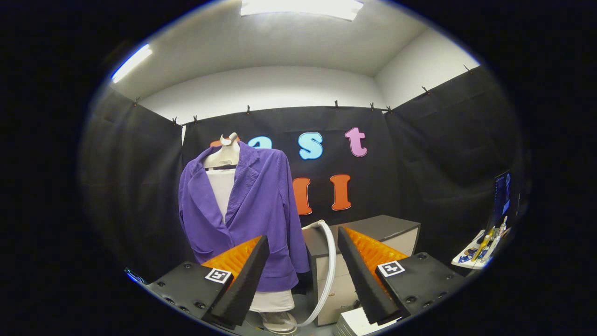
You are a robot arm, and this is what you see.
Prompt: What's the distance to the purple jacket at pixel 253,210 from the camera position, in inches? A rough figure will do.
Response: ~17in

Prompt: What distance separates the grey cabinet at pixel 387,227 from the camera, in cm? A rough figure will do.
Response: ~63cm

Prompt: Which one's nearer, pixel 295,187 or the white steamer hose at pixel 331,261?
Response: the white steamer hose at pixel 331,261

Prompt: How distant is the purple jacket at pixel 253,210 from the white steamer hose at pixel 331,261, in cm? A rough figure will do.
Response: ~31cm

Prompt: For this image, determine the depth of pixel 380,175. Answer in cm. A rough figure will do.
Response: ~118cm

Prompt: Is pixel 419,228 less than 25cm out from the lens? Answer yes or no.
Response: no

